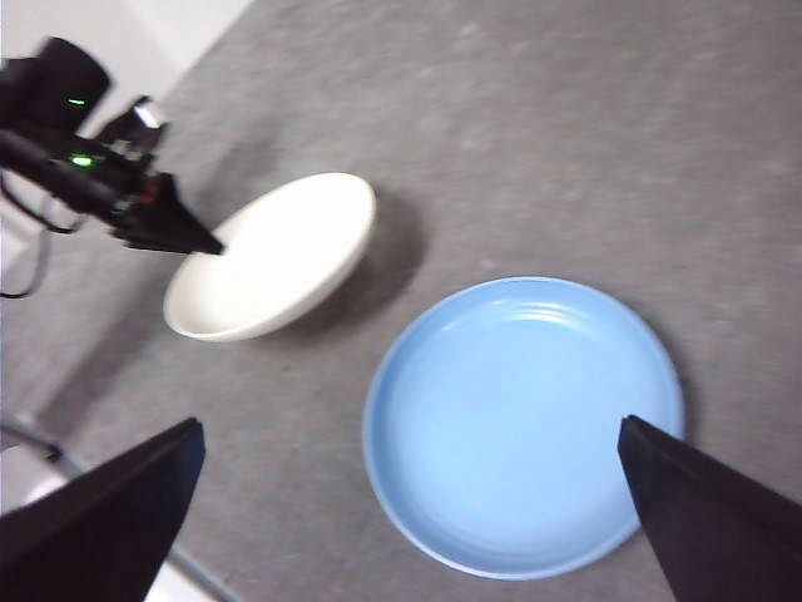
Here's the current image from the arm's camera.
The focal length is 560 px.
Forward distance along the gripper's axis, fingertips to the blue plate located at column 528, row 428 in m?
The blue plate: 0.210 metres.
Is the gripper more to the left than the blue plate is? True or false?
True
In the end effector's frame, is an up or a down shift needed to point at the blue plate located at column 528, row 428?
You'd move down.
